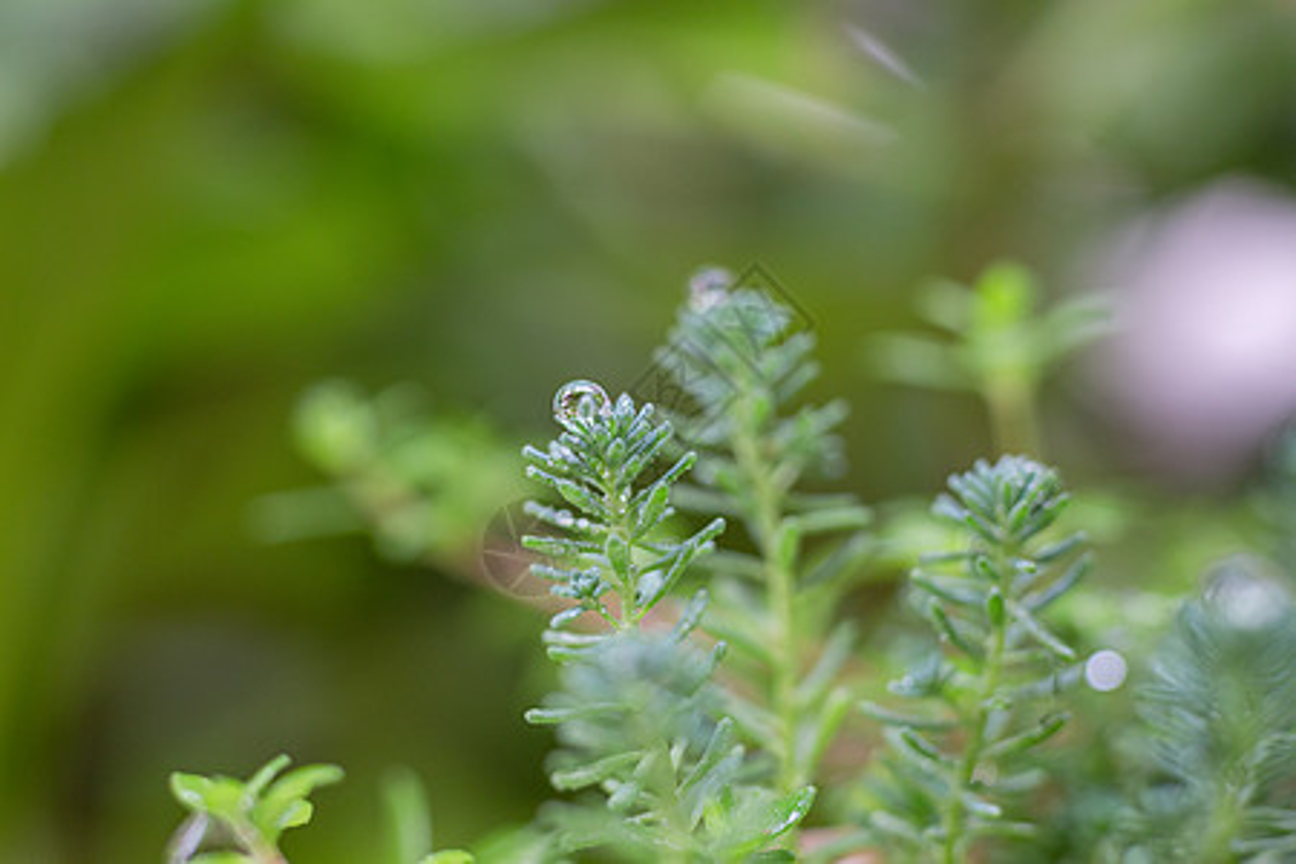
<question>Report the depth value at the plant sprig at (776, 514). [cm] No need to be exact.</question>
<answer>24 cm</answer>
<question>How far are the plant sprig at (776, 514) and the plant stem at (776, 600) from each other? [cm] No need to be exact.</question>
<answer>1 cm</answer>
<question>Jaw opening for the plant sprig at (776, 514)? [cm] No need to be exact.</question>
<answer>2 cm</answer>
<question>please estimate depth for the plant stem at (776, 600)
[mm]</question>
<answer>233 mm</answer>
